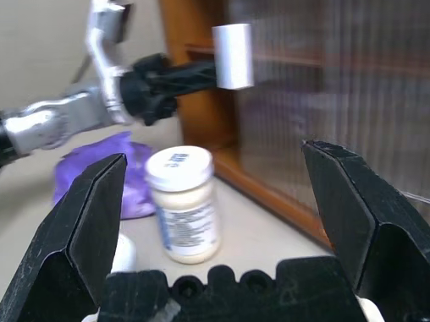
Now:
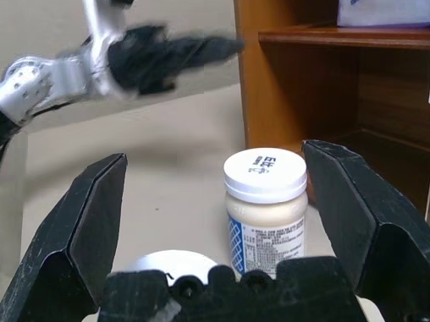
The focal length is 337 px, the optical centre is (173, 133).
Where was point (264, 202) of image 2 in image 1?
[179, 189]
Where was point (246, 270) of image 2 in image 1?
[172, 245]
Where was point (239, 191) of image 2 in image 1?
[159, 182]
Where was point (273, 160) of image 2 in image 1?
[185, 155]
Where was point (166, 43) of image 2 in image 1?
moved
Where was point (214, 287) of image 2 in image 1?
on the gripper
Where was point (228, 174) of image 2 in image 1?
[149, 169]
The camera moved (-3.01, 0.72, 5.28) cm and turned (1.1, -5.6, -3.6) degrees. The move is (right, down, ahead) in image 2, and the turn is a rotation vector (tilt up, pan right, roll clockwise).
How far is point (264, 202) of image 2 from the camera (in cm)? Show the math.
Match in image 1: (179, 189)
Lens distortion: small
Without the rotation = (179, 189) rotated by (-1.1, 5.6, 3.6) degrees = (208, 197)
Parallax in x = 208 − 264 = -56 px
Pixels from centre = 208 − 173 = 35 px
Depth = (focal length × move right − pixels from centre × move ahead) / parallax = (337 × (-3.01) − 35 × 5.28) / (-56) = (-1014.37 − 184.8) / (-56) = -1199.17 / (-56) = 21.4 cm
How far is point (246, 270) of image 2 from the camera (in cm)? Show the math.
Match in image 1: (172, 245)
Lens distortion: small
Without the rotation = (172, 245) rotated by (-1.1, 5.6, 3.6) degrees = (198, 253)
Parallax in x = 198 − 246 = -48 px
Pixels from centre = 198 − 173 = 25 px
Depth = (focal length × move right − pixels from centre × move ahead) / parallax = (337 × (-3.01) − 25 × 5.28) / (-48) = (-1014.37 − 132) / (-48) = -1146.37 / (-48) = 23.9 cm
